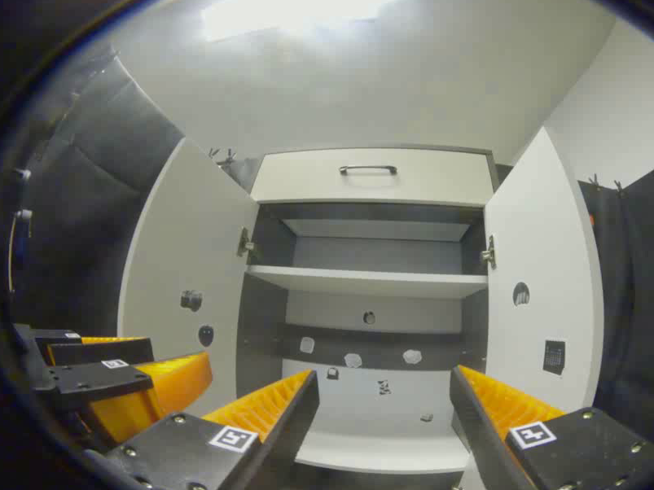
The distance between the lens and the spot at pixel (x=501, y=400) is 7.8 cm.
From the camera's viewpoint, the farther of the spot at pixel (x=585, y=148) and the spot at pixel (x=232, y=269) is the spot at pixel (x=585, y=148).
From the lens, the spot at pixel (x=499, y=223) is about 37.8 cm away.
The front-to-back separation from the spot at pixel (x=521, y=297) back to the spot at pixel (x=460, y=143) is 211.3 cm.
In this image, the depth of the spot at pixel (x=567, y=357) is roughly 15.0 cm.
